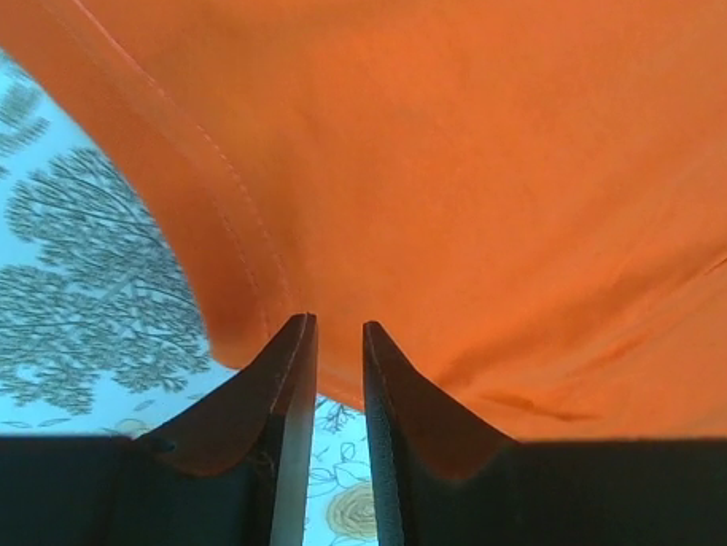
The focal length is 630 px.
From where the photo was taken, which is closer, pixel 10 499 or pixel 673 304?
pixel 10 499

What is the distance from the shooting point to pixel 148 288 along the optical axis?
18.9cm

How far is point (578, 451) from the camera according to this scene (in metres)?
0.034

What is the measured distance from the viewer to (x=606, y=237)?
0.690ft

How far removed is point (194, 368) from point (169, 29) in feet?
0.363

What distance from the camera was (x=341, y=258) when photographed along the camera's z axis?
0.187 metres

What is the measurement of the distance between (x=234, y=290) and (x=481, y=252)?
7.8 cm

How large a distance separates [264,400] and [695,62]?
171 millimetres

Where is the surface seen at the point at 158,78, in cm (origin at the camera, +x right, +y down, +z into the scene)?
(-5.2, -4.9, 15.4)

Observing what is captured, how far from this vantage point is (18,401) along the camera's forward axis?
203 millimetres

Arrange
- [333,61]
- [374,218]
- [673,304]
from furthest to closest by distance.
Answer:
1. [673,304]
2. [374,218]
3. [333,61]

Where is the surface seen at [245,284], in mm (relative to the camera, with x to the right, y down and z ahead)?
(-35, 3, 186)

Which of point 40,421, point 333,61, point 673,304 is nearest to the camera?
point 333,61

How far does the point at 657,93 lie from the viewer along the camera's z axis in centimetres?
19.1

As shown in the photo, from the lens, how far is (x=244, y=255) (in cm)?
18.0

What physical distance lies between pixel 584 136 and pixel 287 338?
0.386 ft

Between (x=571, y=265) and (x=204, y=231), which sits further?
(x=571, y=265)

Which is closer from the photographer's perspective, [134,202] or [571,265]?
[134,202]

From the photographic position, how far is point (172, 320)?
19.7 centimetres

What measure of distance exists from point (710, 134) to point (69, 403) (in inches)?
9.05

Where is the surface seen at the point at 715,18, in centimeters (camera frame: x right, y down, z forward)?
(10.3, -7.5, 18.3)

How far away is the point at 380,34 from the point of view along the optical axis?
158mm

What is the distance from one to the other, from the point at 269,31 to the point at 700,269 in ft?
0.565
